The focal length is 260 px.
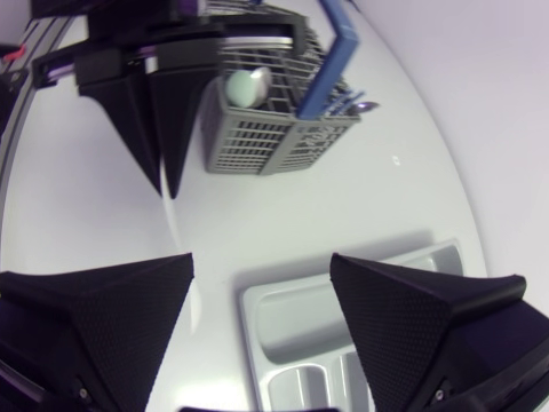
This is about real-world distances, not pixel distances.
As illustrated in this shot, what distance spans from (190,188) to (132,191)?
0.07m

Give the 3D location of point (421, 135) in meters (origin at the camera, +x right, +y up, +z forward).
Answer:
(0.348, 0.161, 0.528)

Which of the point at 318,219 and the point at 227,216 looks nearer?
the point at 227,216

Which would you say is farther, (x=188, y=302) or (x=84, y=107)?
(x=84, y=107)

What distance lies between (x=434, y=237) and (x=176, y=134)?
0.47 metres

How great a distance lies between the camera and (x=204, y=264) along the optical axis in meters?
0.26

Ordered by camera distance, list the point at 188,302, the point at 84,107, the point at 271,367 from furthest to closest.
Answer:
the point at 84,107, the point at 188,302, the point at 271,367

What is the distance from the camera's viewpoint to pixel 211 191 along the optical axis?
11.50 inches

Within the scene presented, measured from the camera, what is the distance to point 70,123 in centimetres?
24.9

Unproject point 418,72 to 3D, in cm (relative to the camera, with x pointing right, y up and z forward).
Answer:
(43.5, 39.1, 61.8)

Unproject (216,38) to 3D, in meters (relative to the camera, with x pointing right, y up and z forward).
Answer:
(-0.025, 0.073, 0.095)

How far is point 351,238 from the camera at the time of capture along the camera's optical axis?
1.120 feet

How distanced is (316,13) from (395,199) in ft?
1.91

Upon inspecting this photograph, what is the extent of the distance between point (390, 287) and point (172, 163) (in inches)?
4.59

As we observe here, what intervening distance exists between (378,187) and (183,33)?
374 millimetres

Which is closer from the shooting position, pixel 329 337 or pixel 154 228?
pixel 154 228

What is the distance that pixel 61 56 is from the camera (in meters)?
0.08

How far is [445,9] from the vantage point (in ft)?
1.49

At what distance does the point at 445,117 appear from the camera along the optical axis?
1.869 feet

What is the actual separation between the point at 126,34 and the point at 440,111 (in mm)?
747

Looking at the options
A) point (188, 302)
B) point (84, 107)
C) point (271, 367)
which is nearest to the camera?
point (271, 367)

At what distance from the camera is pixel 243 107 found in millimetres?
197

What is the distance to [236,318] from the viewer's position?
252 mm
